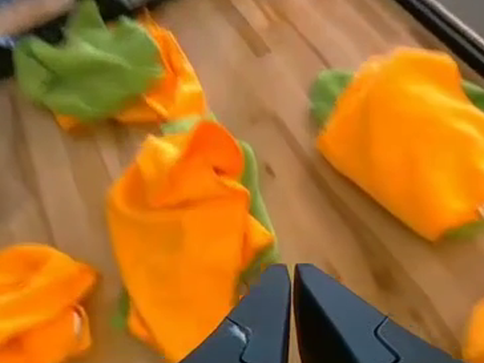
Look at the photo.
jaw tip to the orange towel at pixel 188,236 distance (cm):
32.3
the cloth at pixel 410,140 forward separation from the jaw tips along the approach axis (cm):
31.9
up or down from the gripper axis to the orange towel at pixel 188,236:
down
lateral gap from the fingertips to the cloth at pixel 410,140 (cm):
right 13.5
